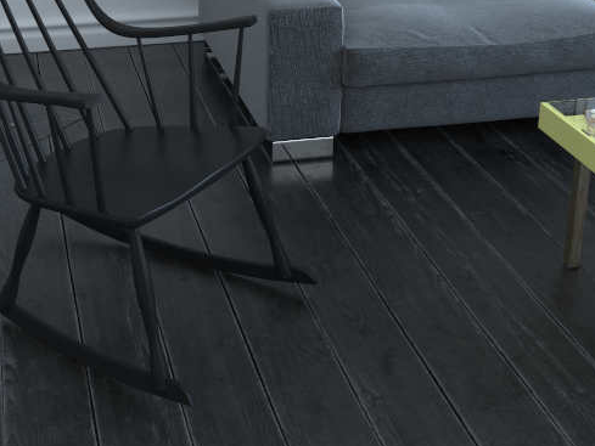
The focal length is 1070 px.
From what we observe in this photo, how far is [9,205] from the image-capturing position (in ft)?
9.51

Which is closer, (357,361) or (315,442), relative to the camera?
(315,442)

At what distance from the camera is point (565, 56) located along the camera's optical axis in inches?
127

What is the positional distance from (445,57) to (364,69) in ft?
0.82

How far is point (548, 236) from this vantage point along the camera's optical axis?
2861 millimetres

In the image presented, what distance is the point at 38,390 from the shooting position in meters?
2.23

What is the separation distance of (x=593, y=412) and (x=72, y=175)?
115 centimetres

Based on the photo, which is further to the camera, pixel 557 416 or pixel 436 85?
pixel 436 85

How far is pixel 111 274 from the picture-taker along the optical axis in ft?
8.59

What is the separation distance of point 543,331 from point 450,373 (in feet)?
0.92

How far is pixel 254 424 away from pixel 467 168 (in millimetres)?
1297

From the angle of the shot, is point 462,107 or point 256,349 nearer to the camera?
point 256,349

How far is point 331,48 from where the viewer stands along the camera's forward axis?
120 inches

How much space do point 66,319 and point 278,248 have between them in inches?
19.8

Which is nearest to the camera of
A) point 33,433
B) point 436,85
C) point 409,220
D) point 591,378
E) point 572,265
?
point 33,433

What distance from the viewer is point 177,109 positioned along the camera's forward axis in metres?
3.52

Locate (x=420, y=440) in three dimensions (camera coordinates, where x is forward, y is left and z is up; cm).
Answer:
(216, -23, -40)

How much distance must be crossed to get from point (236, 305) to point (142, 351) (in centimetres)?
27

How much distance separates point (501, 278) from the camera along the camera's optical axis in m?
2.67

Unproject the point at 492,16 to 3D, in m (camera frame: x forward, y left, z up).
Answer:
(3.28, -0.60, 0.63)

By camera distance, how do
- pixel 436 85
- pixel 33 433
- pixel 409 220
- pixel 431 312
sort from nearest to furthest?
pixel 33 433
pixel 431 312
pixel 409 220
pixel 436 85

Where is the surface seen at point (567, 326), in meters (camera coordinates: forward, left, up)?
(2.51, -0.59, -0.22)

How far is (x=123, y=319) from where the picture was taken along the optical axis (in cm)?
246
